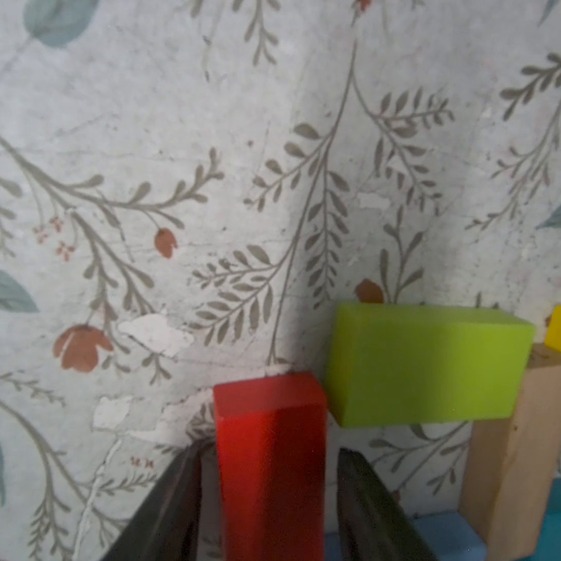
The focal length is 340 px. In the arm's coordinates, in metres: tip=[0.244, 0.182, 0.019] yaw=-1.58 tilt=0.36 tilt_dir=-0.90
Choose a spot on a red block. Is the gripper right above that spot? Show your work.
Red block: pixel (269, 494)
Where the gripper would land: (274, 470)
Error right in the picture ≈ -0.003 m
Error up in the picture ≈ -0.002 m
Picture right, in the arm's axes = (cos(yaw), sin(yaw)) = (cos(-1.58), sin(-1.58)) = (-0.009, -1.000)
Picture up, in the arm's axes = (-sin(yaw), cos(yaw)) = (1.000, -0.009)
Move = error right · picture right + error up · picture up = -0.003 · (-0.009, -1.000) + (-0.002) · (1.000, -0.009) = (-0.002, 0.003) m
Target = tip + move = (0.244, 0.182) + (-0.002, 0.003) = (0.242, 0.185) m
Length of the move = √((-0.002)² + 0.003²) = 0.004 m
Lined up (within 0.02 m)? 0.004 < 0.02, so yes
